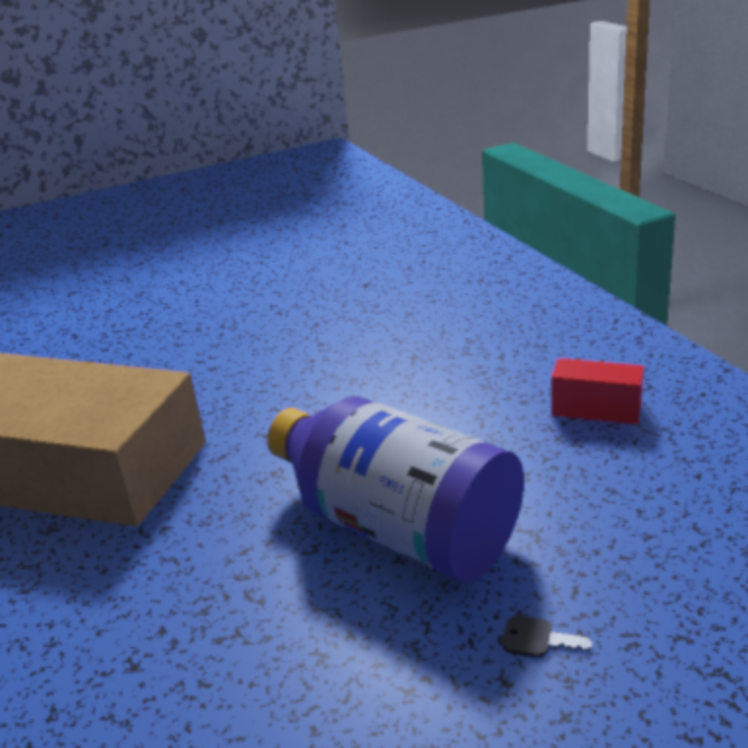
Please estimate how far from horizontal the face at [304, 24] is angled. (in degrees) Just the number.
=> 90
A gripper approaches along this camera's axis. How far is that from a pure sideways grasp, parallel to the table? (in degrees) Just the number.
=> 31
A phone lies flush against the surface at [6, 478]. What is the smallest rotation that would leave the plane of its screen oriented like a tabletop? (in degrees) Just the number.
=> 90
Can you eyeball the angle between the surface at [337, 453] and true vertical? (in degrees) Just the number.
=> 46
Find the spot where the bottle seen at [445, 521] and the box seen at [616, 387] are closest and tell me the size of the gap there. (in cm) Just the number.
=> 10
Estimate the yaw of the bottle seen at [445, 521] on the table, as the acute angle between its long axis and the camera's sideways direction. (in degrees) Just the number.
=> 39
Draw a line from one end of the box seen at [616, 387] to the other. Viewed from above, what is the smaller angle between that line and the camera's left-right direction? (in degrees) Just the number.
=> 19
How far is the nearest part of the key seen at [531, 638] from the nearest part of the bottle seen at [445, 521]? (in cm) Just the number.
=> 3
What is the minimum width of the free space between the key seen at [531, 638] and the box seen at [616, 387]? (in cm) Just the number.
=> 18
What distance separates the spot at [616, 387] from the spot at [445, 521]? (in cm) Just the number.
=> 18
